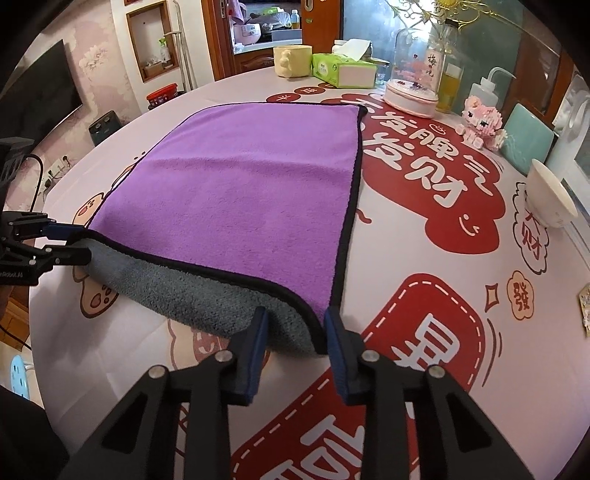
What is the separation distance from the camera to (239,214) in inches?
7.08

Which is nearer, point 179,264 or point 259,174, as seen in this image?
point 179,264

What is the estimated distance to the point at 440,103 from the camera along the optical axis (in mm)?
327

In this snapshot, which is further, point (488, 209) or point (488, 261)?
point (488, 209)

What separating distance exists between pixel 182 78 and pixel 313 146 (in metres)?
1.61

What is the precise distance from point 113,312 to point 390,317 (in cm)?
21.6

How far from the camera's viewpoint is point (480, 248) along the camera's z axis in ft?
0.53

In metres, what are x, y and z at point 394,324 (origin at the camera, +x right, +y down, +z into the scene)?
(0.064, 0.046, 0.134)

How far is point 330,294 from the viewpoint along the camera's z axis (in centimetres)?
14.3

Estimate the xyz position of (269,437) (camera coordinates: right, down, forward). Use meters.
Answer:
(-0.015, 0.108, 0.099)

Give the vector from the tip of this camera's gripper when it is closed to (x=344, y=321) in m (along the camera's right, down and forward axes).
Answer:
(0.030, 0.006, 0.008)

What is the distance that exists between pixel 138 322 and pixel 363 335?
0.16 m

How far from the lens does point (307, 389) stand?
0.12 m

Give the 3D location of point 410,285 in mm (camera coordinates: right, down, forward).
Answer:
(83, 23, 148)

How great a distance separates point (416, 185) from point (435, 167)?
0.192 ft

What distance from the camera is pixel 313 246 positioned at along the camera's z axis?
0.16 m

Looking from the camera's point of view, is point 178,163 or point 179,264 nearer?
point 179,264

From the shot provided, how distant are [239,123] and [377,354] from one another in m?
0.31

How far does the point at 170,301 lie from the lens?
13.5 centimetres

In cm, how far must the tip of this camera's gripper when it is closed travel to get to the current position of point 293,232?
6.6

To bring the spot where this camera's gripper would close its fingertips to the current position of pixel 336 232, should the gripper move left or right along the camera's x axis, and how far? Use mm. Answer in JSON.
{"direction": "right", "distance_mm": 29}

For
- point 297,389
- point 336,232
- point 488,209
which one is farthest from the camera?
point 488,209

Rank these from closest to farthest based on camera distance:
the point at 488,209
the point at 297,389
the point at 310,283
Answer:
the point at 297,389, the point at 310,283, the point at 488,209

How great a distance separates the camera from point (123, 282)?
0.473ft

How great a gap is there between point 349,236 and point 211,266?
10.4 cm

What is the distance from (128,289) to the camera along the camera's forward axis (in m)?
0.14

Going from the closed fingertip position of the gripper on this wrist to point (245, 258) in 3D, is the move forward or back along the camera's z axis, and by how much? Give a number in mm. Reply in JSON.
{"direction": "forward", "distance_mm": 29}
